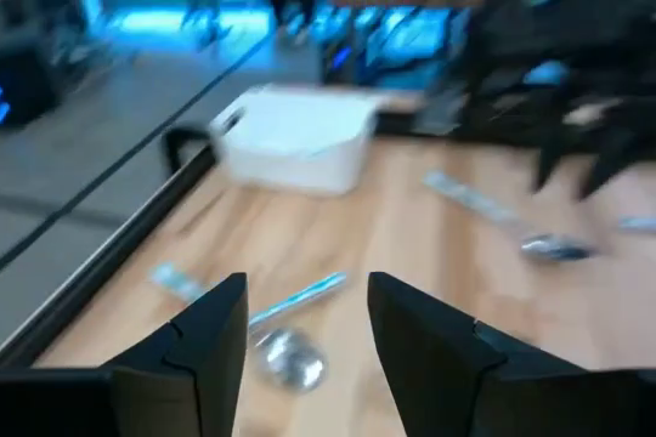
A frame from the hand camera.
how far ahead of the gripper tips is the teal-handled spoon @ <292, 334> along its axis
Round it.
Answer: Roughly 0.19m
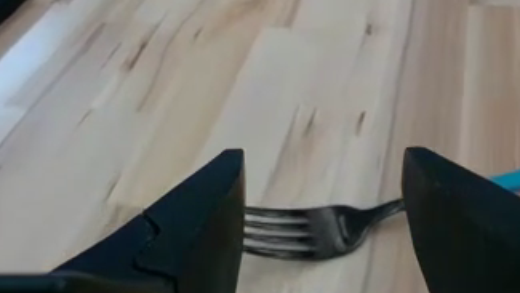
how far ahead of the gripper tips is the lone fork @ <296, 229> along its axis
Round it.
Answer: Roughly 0.10m
